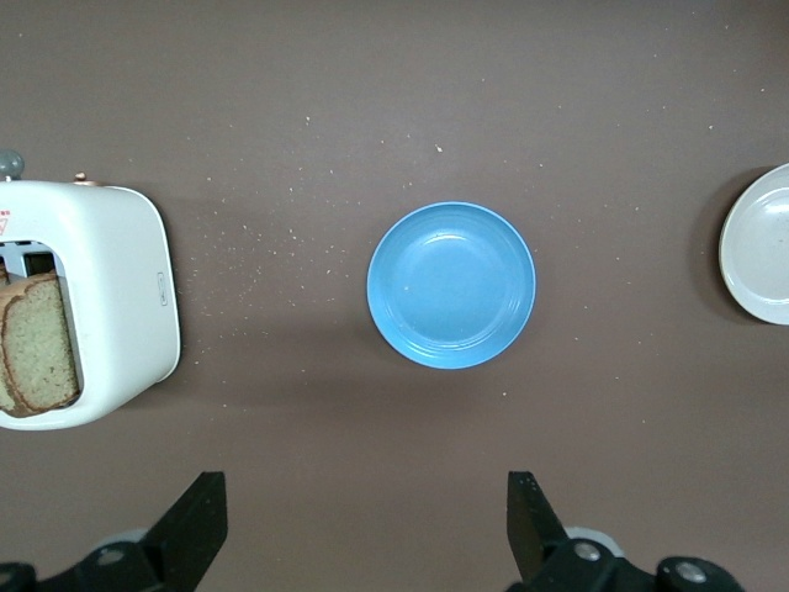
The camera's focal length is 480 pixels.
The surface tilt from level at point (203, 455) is 0 degrees.
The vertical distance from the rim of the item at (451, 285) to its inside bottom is 16 mm.
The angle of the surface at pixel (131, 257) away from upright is 0 degrees.
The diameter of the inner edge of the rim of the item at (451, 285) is 185 mm.
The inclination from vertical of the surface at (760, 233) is 81 degrees.
